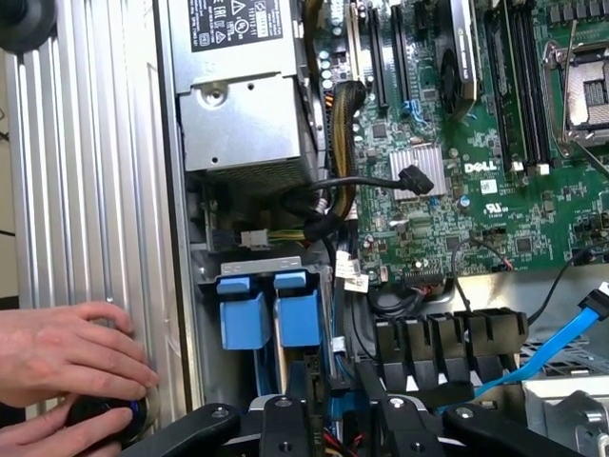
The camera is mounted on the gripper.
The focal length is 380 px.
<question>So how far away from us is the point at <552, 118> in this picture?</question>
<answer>I'd estimate 32.0 cm.</answer>
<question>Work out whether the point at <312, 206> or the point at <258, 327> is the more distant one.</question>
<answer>The point at <312, 206> is farther.</answer>
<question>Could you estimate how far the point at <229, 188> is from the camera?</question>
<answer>Roughly 23.7 cm from the viewpoint.</answer>
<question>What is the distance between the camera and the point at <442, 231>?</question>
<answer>About 32.9 cm.</answer>
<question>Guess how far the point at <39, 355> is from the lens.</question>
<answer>It's roughly 30.7 cm from the lens.</answer>
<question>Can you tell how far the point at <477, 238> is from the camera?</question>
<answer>The point at <477, 238> sits about 32.5 cm away.</answer>
